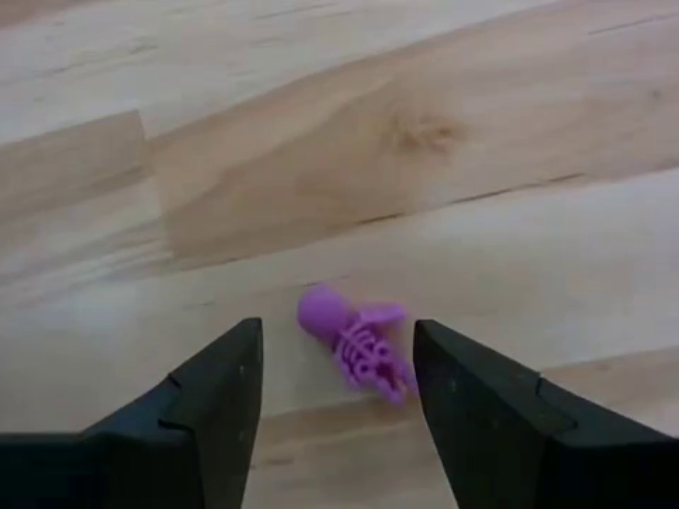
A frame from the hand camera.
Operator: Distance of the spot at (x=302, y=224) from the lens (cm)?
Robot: About 11.7 centimeters.
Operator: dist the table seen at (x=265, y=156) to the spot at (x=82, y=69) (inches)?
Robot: The distance is about 2.0 inches.
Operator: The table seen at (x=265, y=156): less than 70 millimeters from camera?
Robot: No
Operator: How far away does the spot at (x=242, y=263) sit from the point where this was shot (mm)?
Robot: 119 millimeters.
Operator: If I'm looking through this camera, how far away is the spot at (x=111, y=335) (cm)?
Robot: It's roughly 12.2 centimeters from the lens.
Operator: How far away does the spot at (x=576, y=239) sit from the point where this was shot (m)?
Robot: I'd say 0.117 meters.
